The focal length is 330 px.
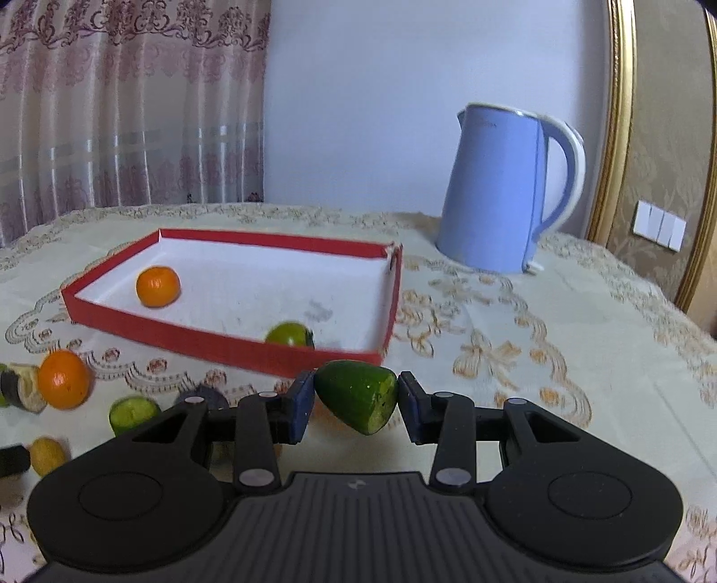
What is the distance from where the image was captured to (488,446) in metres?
0.167

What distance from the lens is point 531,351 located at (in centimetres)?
27.1

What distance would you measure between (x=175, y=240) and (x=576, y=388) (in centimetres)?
46.8

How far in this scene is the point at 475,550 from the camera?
0.037m

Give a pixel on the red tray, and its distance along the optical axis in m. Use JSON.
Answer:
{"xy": [223, 343], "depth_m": 0.212}

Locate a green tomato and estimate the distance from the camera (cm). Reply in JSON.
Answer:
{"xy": [289, 334], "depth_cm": 22.0}

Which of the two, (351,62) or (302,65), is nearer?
(351,62)

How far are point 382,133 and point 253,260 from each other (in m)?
0.830

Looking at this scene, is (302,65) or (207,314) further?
(302,65)

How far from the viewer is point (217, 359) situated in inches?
8.83

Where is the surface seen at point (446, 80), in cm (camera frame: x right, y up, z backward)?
(27.5, 65.8, -83.6)

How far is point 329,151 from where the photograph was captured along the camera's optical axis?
1118 mm

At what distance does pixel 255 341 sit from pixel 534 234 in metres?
0.380

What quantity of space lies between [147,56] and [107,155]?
33.1cm

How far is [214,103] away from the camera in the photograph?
3.308 ft

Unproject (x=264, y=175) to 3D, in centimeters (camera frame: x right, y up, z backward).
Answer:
(-37.3, 50.5, -128.0)

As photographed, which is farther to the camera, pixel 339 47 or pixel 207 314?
pixel 339 47

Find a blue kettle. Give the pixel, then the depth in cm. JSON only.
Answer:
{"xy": [506, 189], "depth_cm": 38.5}

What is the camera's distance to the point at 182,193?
1.014 metres

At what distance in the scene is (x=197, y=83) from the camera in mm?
902
